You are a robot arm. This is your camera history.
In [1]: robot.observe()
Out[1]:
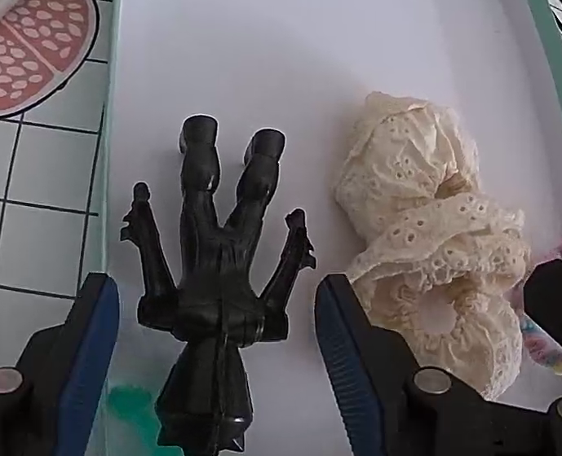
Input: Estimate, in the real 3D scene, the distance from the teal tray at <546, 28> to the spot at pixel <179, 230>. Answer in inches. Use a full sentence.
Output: A straight line from the teal tray at <546, 28> to the spot at pixel <179, 230> would be 9.2 inches long.
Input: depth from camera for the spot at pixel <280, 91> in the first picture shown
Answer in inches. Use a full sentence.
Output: The range from the camera to the spot at pixel <280, 91> in the first picture shown is 7.6 inches.
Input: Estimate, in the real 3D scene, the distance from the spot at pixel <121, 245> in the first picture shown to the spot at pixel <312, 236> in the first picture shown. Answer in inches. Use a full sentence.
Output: distance from the spot at pixel <121, 245> in the first picture shown to the spot at pixel <312, 236> in the first picture shown is roughly 2.7 inches
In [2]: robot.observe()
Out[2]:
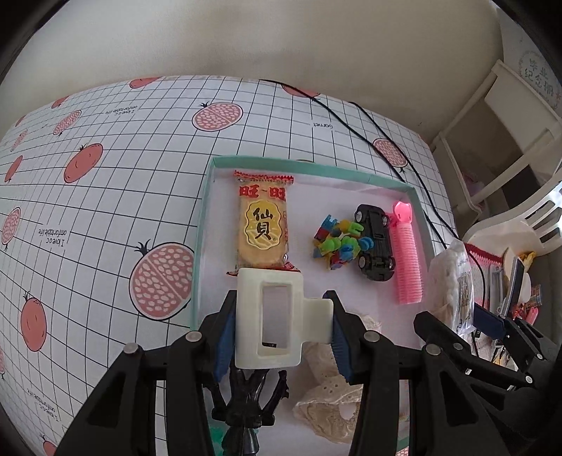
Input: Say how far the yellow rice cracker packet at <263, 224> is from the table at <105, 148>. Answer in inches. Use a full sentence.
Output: The distance from the yellow rice cracker packet at <263, 224> to the table at <105, 148> is 9.7 inches.
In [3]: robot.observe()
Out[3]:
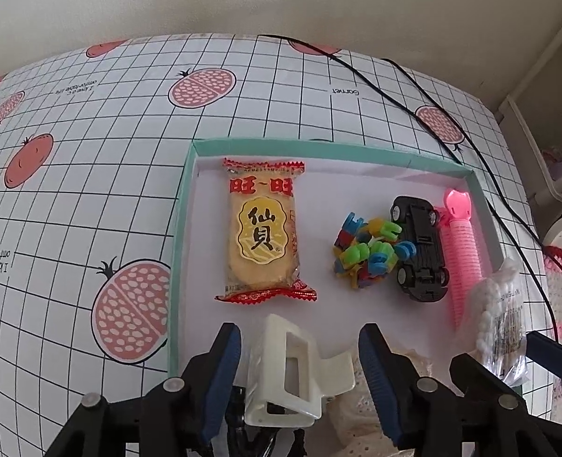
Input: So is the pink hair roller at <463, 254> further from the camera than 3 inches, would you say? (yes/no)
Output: yes
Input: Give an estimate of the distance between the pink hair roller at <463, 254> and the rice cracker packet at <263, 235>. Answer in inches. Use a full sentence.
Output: Going straight from the pink hair roller at <463, 254> to the rice cracker packet at <263, 235> covers 5.5 inches.
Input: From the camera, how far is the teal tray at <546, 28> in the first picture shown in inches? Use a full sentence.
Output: From the lens, the teal tray at <546, 28> in the first picture shown is about 9.5 inches away.
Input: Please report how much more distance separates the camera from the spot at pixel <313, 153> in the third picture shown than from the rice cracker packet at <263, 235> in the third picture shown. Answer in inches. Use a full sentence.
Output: Taking the rice cracker packet at <263, 235> in the third picture shown as the reference, the spot at pixel <313, 153> in the third picture shown is farther away by 1.6 inches.
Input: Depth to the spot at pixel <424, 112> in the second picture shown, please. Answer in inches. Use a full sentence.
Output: The estimated depth of the spot at pixel <424, 112> in the second picture shown from the camera is 13.6 inches.
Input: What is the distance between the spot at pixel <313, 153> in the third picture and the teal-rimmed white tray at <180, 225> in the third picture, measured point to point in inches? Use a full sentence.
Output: Measured point to point, the spot at pixel <313, 153> in the third picture and the teal-rimmed white tray at <180, 225> in the third picture are 4.1 inches apart.
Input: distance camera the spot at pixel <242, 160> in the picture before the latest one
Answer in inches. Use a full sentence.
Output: The spot at pixel <242, 160> in the picture before the latest one has a depth from the camera of 7.3 inches.
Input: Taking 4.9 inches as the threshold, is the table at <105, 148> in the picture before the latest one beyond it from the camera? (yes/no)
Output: yes
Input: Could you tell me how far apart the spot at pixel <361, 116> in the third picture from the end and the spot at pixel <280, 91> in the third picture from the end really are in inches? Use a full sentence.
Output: A straight line from the spot at pixel <361, 116> in the third picture from the end to the spot at pixel <280, 91> in the third picture from the end would be 1.4 inches long.
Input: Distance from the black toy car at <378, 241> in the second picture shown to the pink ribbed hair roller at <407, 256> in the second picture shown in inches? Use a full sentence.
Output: The distance from the pink ribbed hair roller at <407, 256> in the second picture shown to the black toy car at <378, 241> in the second picture shown is 1.6 inches.
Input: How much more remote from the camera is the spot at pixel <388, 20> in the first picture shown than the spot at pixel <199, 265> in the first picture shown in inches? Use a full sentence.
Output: Measured from the camera, the spot at pixel <388, 20> in the first picture shown sits behind the spot at pixel <199, 265> in the first picture shown by 3.1 inches.
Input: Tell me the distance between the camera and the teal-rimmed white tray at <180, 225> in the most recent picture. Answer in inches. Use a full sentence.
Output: Looking through the camera, the teal-rimmed white tray at <180, 225> in the most recent picture is about 6.3 inches away.
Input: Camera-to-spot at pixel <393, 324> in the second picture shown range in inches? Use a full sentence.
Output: Measured from the camera, the spot at pixel <393, 324> in the second picture shown is 7.2 inches away.
